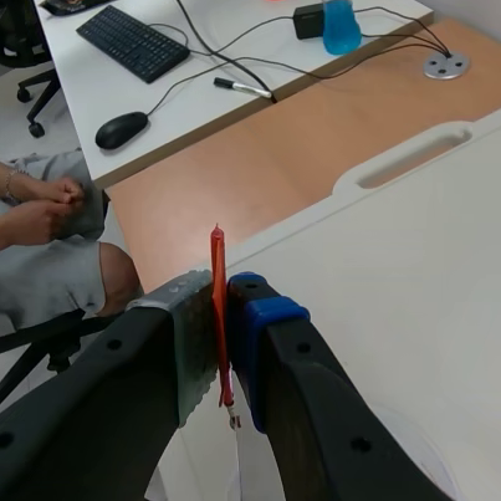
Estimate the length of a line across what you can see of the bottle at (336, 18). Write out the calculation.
Real span ≈ 5.2 cm
Opposite edges: (325, 19), (355, 17)
Span in the image = √((355 − 325)² + (19 − 17)²) = 30 px
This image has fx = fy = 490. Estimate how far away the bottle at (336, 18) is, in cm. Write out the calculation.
Distance from the camera = focal length × real span / span in the image = 490 × 5.2 / 30 = 84.9 cm
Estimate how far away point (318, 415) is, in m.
0.072
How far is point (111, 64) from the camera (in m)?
1.064
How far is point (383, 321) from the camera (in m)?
0.324
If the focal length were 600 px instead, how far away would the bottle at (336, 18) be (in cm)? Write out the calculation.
Distance from the camera = focal length × real span / span in the image = 600 × 5.2 / 30 = 104.0 cm
